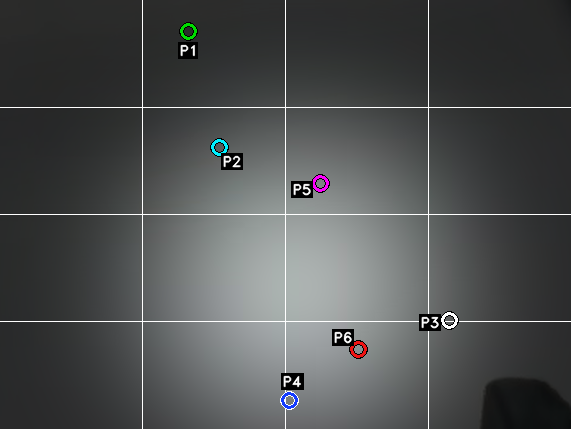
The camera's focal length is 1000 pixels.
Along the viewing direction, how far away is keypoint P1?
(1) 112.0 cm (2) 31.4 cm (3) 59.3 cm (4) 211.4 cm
3

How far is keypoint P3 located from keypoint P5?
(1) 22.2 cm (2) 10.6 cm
2

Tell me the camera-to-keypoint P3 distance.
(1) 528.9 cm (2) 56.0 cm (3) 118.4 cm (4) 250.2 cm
2

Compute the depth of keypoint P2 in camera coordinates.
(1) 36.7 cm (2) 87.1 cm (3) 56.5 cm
3

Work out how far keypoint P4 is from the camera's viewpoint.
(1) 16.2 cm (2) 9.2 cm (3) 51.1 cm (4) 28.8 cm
3

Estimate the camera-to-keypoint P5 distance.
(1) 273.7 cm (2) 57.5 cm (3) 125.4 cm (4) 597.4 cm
2

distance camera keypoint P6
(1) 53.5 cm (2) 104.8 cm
1

